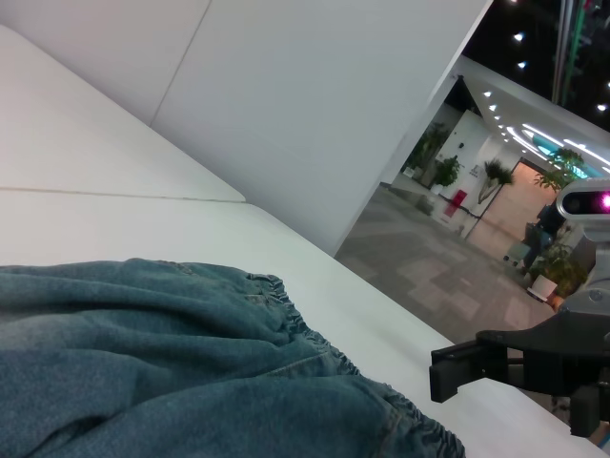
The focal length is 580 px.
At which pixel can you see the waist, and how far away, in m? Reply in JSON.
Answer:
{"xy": [287, 315], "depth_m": 0.479}

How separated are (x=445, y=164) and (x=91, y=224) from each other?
5.34 meters

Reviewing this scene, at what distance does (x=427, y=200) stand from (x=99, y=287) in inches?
215.71

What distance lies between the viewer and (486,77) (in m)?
5.42

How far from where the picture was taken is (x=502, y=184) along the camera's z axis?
5397 mm

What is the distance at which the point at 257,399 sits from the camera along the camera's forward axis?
13.69 inches

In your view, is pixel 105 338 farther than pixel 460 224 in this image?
No

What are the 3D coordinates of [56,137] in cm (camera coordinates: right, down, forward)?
(-27.0, -10.6, 65.4)

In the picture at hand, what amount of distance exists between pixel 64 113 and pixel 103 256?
379 millimetres

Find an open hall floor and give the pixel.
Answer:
[449, 277]

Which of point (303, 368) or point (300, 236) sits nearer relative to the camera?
point (303, 368)

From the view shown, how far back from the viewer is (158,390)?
30.7cm

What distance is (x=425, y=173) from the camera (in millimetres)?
5624

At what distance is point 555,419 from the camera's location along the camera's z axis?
0.69 metres

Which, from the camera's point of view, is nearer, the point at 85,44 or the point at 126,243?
the point at 126,243

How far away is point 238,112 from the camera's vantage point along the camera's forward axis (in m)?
0.93

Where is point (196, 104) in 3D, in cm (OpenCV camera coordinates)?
(-16.7, -21.0, 95.6)

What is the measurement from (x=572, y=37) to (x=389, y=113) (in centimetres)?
448.2

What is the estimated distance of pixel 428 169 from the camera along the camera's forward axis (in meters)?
5.62
